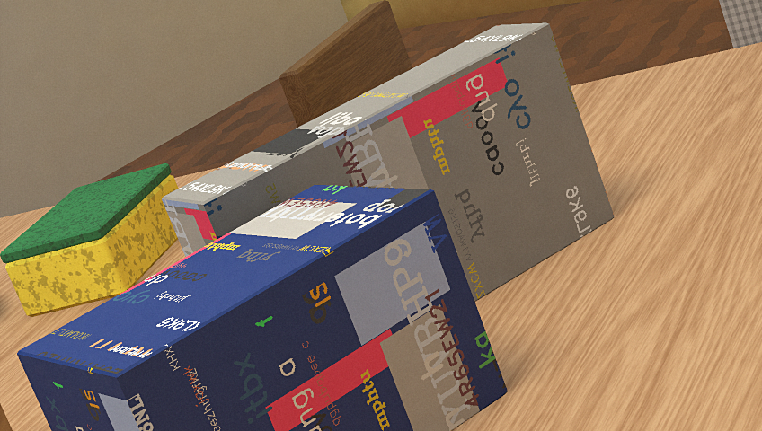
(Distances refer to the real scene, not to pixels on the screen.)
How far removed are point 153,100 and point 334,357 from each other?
4202 millimetres

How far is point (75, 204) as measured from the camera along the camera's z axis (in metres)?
0.947

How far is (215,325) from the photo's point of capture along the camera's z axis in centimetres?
54.8

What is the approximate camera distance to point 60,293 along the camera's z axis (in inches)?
35.48

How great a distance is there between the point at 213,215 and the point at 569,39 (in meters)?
3.637

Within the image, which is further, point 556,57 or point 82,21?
point 82,21

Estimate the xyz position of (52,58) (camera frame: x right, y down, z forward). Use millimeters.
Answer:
(-823, -393, 4517)

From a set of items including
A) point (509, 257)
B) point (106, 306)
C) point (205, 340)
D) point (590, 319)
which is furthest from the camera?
point (509, 257)

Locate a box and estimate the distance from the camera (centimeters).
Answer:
(285, 329), 56.3 centimeters

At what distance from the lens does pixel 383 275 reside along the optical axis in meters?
0.584

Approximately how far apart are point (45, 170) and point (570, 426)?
4025 mm

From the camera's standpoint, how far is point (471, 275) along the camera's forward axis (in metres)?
0.707

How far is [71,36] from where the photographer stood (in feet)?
14.949

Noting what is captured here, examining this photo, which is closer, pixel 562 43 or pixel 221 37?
pixel 562 43

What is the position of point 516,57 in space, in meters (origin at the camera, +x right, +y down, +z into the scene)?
(0.053, -0.062, 0.712)

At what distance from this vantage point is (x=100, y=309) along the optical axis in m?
0.599

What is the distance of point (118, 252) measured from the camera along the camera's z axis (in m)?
0.893

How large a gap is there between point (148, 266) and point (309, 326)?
1.187 ft
